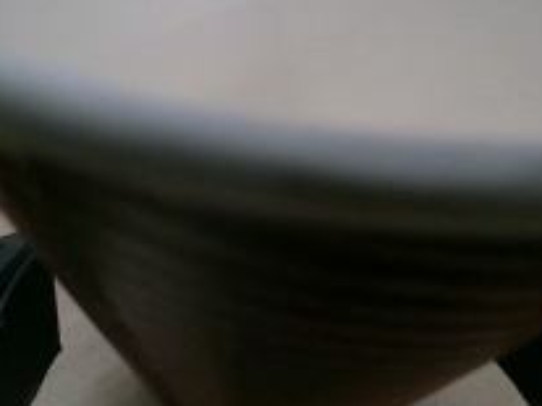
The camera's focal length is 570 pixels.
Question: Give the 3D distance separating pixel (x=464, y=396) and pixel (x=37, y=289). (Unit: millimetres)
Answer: Approximately 96 mm.

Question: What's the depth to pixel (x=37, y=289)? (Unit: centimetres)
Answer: Looks like 8.2 cm.

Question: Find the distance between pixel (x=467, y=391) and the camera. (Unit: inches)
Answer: It's about 5.1 in away.

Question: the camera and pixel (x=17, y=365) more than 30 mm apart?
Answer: yep

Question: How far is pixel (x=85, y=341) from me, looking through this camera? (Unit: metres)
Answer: Depth: 0.128 m.

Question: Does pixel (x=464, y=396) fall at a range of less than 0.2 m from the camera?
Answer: yep

